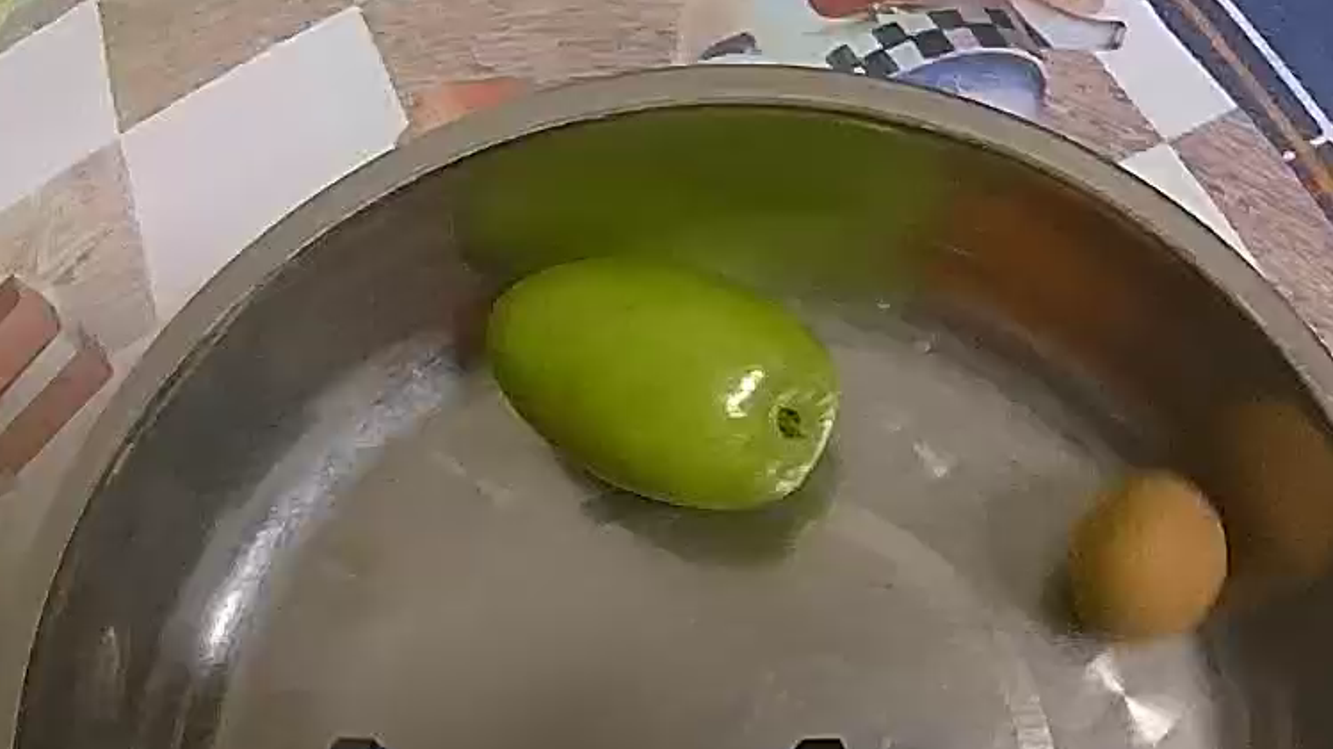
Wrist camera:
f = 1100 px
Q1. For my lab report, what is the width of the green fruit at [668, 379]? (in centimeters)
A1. roughly 3.5 cm

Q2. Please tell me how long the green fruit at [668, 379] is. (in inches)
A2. roughly 2.2 in

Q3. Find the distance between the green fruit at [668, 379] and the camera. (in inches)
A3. roughly 6.2 in

